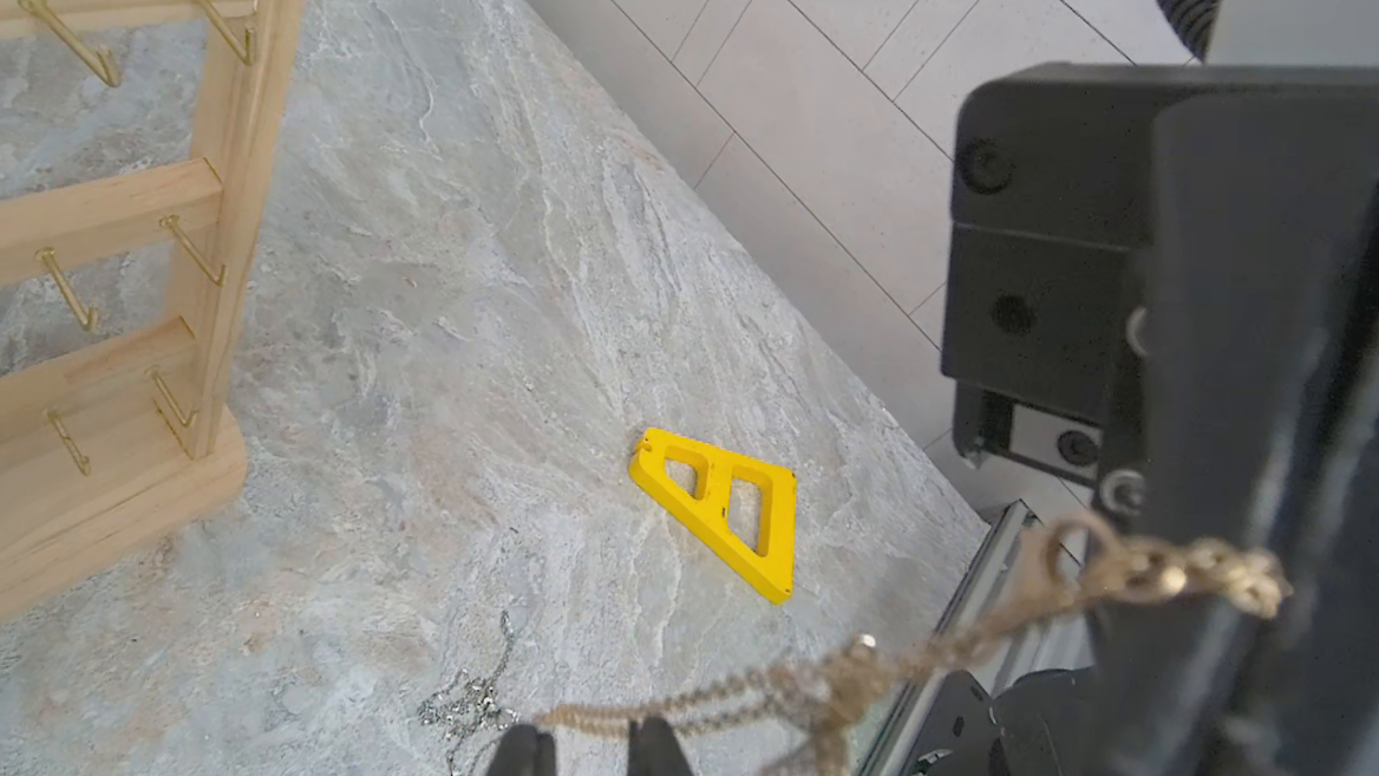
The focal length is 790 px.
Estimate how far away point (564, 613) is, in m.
0.445
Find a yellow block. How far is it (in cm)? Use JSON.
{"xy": [700, 508], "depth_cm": 51.3}
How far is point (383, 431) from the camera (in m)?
0.460
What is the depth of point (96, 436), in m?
0.375
